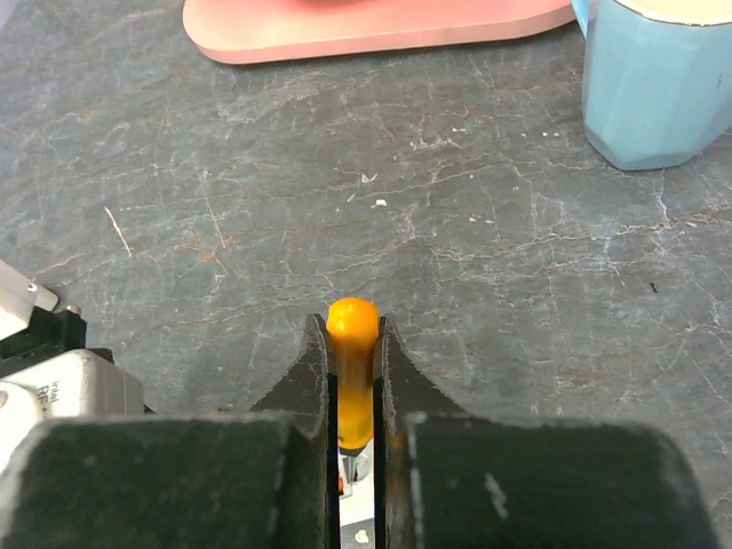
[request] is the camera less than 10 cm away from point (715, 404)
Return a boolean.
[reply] false
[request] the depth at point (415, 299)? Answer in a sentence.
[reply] Measured from the camera, point (415, 299) is 27.5 cm away.
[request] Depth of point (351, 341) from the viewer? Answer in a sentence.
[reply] Point (351, 341) has a depth from the camera of 12.3 cm.
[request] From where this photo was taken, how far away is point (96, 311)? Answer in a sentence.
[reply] Along the camera's viewing axis, point (96, 311) is 34.8 cm out.
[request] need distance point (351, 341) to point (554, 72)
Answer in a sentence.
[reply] Measured in 3D, the distance from point (351, 341) to point (554, 72) is 28.2 cm.
